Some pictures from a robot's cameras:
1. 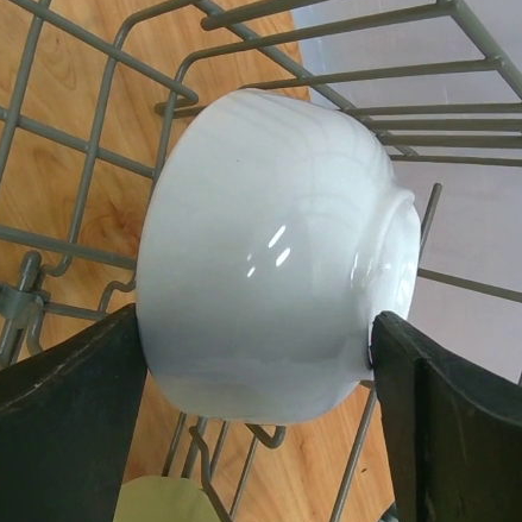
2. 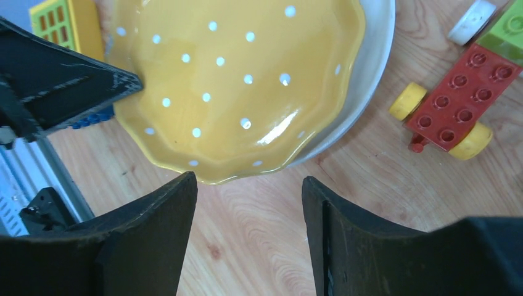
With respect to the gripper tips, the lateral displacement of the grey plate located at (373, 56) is 8.3 cm right.
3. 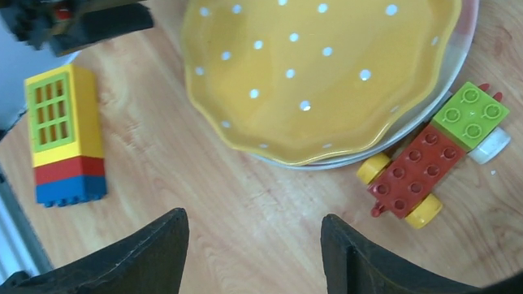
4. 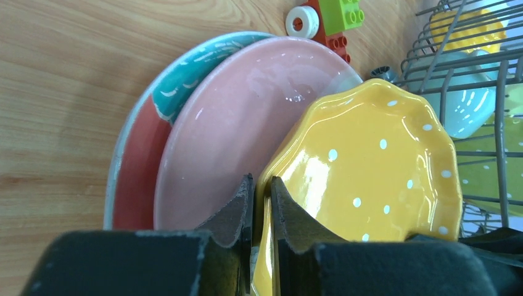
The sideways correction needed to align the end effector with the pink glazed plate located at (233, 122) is 1.7 cm left.
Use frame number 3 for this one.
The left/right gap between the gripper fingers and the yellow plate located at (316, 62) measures 4.1 cm right.
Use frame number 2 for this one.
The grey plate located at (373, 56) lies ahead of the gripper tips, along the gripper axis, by 8.0 cm.
